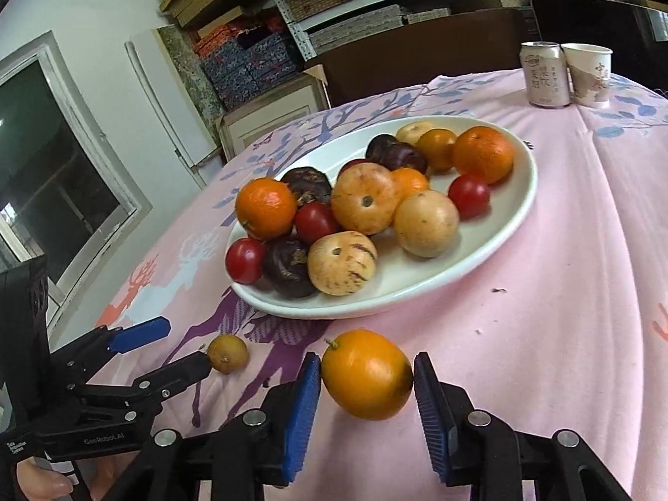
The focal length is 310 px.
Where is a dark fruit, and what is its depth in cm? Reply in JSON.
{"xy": [285, 266], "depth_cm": 18.8}
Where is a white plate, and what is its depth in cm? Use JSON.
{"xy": [397, 273], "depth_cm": 19.0}
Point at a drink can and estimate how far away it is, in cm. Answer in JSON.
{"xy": [543, 63], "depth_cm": 26.0}
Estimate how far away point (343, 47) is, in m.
0.953
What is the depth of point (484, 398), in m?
0.124
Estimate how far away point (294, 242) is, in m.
0.198
